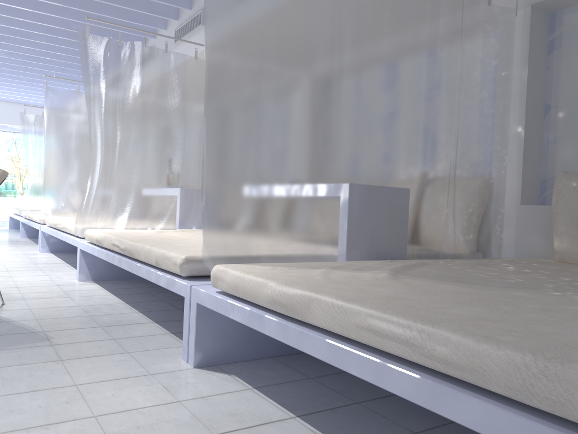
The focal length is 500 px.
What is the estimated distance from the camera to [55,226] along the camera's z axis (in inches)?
192

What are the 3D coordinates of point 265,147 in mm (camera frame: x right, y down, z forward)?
(-97, -287, 2074)

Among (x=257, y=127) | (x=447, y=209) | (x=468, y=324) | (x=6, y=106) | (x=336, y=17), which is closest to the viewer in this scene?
(x=468, y=324)

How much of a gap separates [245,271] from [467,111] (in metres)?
1.76

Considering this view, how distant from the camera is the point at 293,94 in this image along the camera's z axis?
214 centimetres

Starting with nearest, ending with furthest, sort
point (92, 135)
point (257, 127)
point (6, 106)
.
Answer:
1. point (257, 127)
2. point (92, 135)
3. point (6, 106)

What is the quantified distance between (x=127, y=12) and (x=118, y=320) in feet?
12.2

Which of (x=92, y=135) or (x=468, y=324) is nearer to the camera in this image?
(x=468, y=324)

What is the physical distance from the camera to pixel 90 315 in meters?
2.66

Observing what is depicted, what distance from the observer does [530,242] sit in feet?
9.55

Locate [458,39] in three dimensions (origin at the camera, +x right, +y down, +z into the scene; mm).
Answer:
(919, -959, 2712)

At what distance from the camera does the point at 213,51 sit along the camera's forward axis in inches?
75.5

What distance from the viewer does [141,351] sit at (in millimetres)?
2046

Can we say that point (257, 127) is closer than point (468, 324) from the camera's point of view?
No

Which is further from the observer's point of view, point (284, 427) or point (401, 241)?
point (401, 241)

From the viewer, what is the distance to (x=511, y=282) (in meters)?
1.65

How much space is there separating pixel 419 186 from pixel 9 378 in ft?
6.60

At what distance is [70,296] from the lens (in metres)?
3.12

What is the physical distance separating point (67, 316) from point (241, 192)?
50.2 inches

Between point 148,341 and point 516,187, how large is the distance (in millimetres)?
2249

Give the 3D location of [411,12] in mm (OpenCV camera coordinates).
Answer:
(616, -1024, 2513)

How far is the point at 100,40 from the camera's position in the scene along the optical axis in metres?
3.78

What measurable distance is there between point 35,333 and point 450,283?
1801mm
